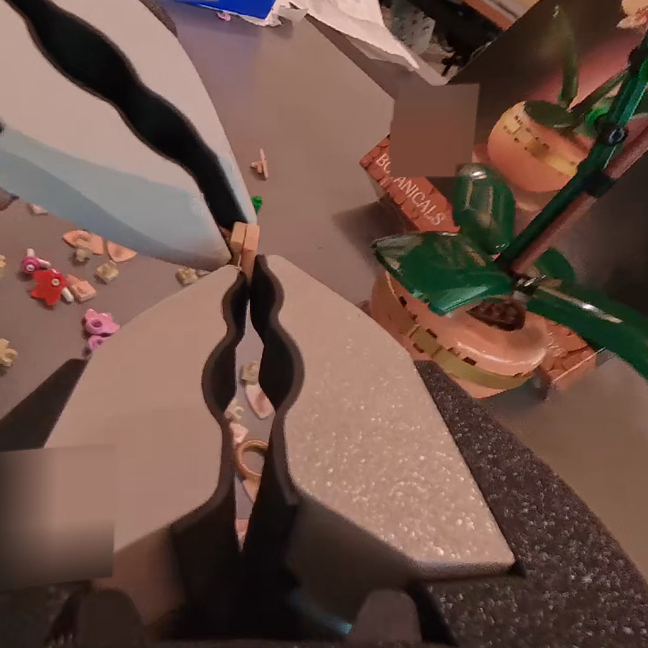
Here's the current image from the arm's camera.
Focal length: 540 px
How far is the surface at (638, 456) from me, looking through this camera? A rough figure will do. Close to 37 centimeters.
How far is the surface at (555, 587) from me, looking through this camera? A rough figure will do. Close to 7 centimeters.
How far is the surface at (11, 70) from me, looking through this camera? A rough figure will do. Close to 10 centimeters.
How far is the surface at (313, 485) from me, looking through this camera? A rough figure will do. Close to 7 centimeters.
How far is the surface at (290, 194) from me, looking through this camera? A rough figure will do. Close to 38 centimeters.
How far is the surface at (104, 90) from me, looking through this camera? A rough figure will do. Close to 13 centimeters.
